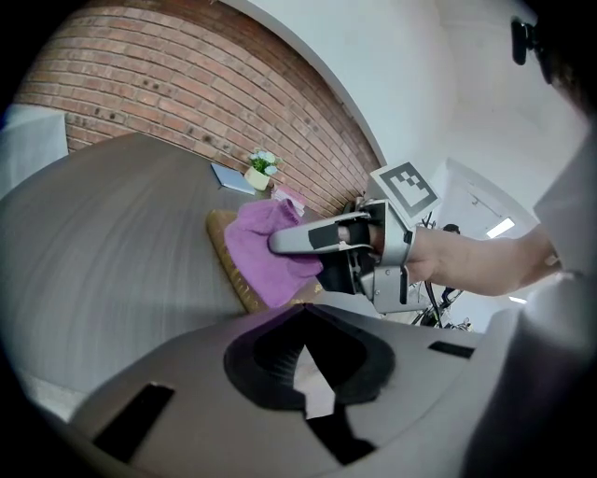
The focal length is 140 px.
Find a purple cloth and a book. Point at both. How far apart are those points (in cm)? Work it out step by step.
Purple cloth: at (276, 277), depth: about 14.4 cm
Book: at (229, 178), depth: about 49.8 cm
Gap across the image: about 37.2 cm
Depth gap = 49.8 - 14.4 = 35.4 cm
Distance = sqrt(gap across the image^2 + depth gap^2) = sqrt(37.2^2 + 35.4^2) = 51.4 cm
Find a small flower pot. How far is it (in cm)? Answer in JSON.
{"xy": [257, 179], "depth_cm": 61.5}
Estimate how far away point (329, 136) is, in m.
0.77
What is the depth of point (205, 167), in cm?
47.1
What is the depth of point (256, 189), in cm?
63.3
